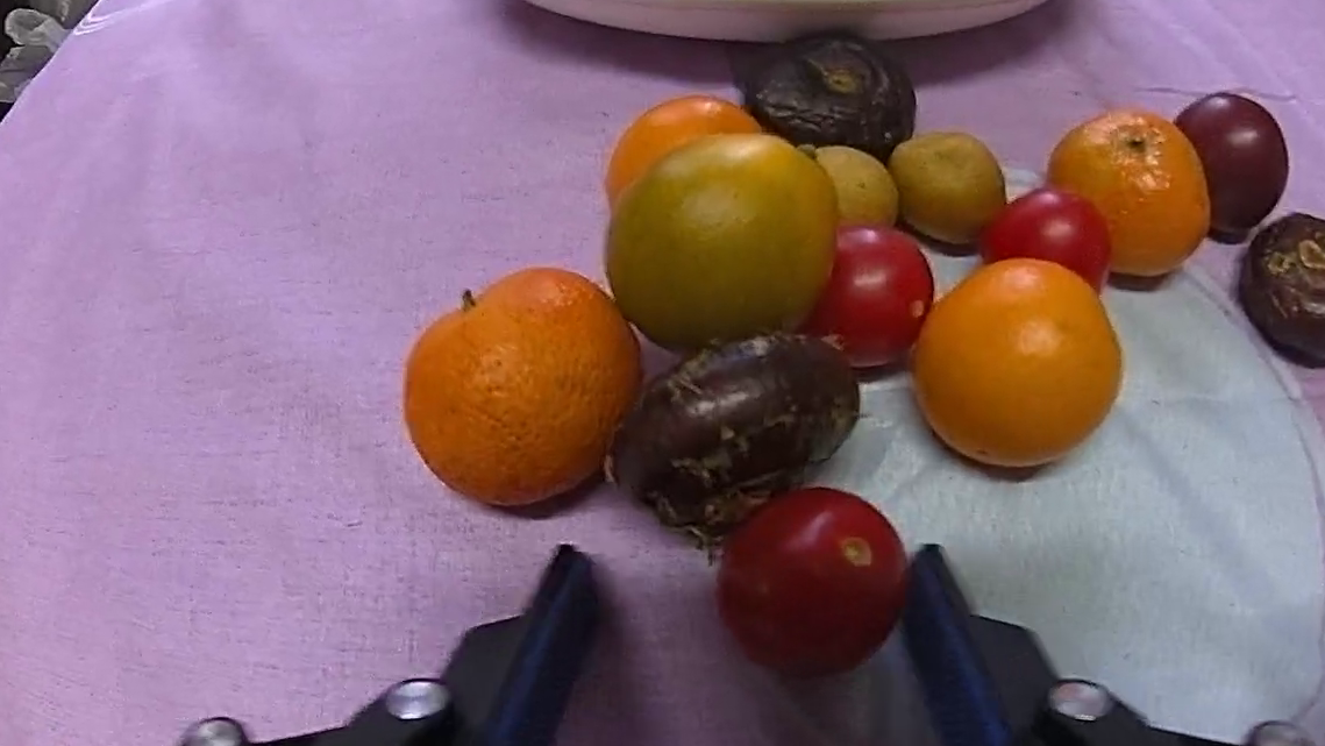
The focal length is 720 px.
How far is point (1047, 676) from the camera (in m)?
0.081
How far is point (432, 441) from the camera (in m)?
0.109
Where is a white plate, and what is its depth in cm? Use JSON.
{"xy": [874, 5], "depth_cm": 16.1}
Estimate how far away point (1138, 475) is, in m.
0.134
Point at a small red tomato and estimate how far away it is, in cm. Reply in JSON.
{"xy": [813, 578], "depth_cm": 9.7}
